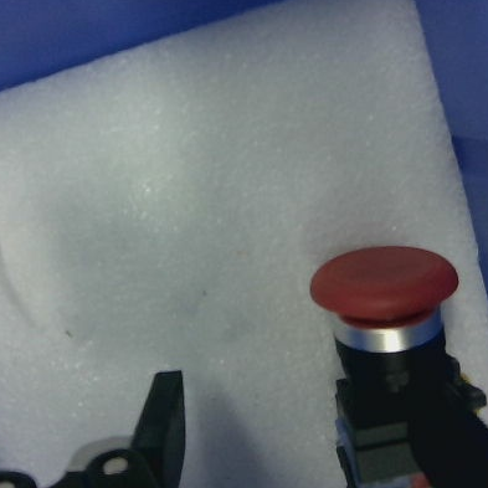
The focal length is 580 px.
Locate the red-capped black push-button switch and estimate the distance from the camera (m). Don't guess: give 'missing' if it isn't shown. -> (386, 342), 0.15 meters
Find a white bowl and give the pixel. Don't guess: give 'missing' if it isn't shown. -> missing
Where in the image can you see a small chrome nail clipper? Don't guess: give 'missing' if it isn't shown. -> missing
